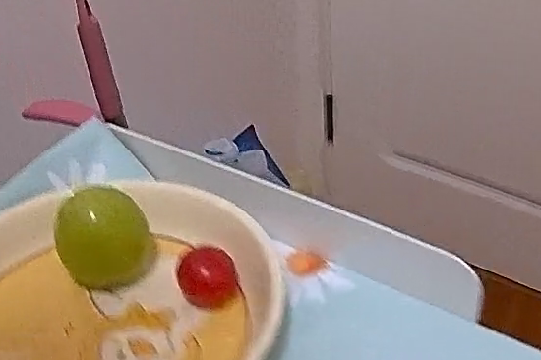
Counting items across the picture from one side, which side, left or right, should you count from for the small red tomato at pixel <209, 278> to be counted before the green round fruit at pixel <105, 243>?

right

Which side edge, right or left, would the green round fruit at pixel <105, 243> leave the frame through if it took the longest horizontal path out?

right

